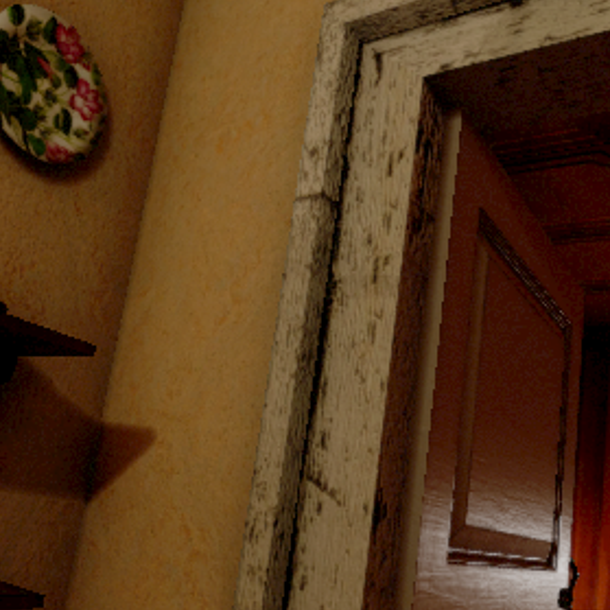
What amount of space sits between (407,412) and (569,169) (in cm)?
230

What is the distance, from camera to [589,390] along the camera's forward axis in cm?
509

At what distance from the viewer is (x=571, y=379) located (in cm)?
211

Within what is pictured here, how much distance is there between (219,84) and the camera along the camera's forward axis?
160cm

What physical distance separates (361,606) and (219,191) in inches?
34.3

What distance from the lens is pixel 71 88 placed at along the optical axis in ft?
4.70

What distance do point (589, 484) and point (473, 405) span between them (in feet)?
13.0

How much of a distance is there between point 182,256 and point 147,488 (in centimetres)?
49

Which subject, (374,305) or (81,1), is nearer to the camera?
(374,305)

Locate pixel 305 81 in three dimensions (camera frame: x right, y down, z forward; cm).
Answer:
(-1, -45, 146)

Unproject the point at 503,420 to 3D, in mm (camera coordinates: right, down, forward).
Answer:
(425, 257, 1558)

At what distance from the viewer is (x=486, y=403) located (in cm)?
146

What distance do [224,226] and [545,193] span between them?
2344 mm

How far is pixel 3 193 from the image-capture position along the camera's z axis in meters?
1.29

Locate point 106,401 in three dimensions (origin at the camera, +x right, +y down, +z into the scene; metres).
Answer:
(-0.44, 0.21, 1.48)

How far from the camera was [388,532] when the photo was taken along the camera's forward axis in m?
1.14

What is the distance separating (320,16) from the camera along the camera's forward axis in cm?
150

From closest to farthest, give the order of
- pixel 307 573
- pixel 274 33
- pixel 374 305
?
1. pixel 307 573
2. pixel 374 305
3. pixel 274 33

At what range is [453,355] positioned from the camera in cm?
131

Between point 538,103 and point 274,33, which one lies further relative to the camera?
point 274,33

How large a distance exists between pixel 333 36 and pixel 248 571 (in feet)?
3.30

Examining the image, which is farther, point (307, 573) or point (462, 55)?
point (462, 55)

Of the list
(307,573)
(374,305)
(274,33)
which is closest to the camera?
(307,573)
